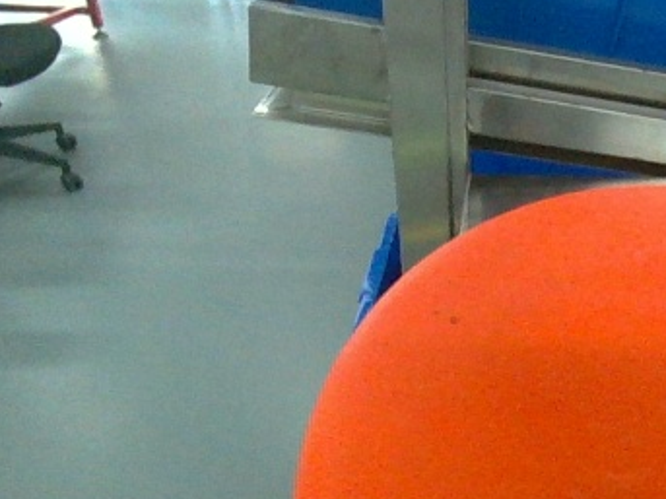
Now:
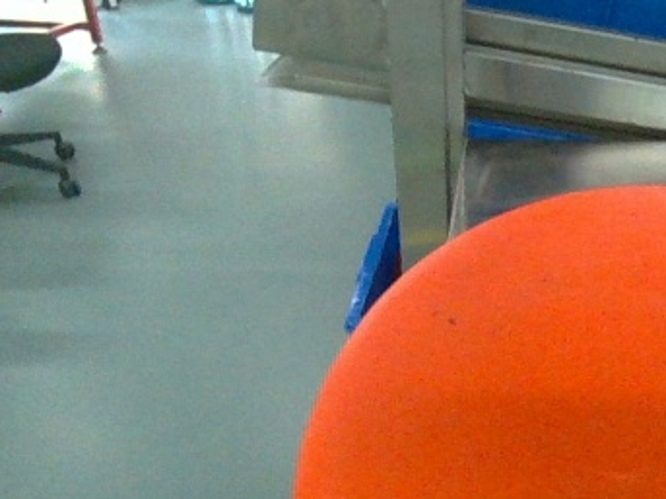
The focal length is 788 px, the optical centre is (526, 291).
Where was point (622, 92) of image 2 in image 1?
[629, 127]
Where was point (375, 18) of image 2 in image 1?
[375, 50]
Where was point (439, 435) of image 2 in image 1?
moved
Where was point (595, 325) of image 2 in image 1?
moved
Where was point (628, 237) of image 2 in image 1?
moved
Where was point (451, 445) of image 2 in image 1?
moved
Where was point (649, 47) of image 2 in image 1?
[658, 78]
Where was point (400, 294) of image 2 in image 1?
on the gripper
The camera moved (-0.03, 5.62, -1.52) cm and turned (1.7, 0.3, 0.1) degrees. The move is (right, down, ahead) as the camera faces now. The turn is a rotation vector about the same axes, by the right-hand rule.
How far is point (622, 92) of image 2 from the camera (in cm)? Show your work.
Match in image 1: (629, 127)
Lens distortion: small
With the camera's turn undone = (629, 127) rotated by (-1.7, -0.3, -0.1) degrees = (624, 151)
Shift in y = 151 - 92 = 59 px
Pixels from centre = 151 - 291 = -140 px
Depth = (focal length × move down - pixels from centre × move ahead) / shift = (788 × 5.62 - (-140) × (-1.52)) / 59 = (4428.56 - 212.8) / 59 = 4215.76 / 59 = 71.5 cm
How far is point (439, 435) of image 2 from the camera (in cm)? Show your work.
Match in image 1: it moved, so can't triangulate
Depth ≈ 6.5 cm
